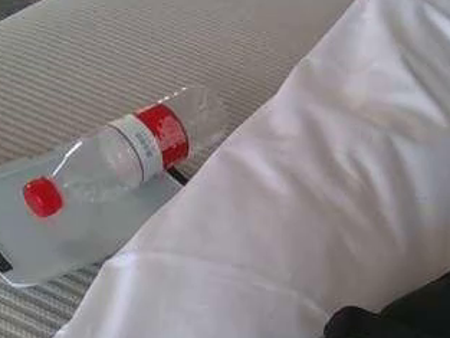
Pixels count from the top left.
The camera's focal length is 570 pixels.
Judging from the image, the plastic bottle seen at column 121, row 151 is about 21.1 centimetres long.
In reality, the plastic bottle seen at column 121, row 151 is 5.9 centimetres wide.
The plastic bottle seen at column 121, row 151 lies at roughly 50.0 centimetres from the camera.
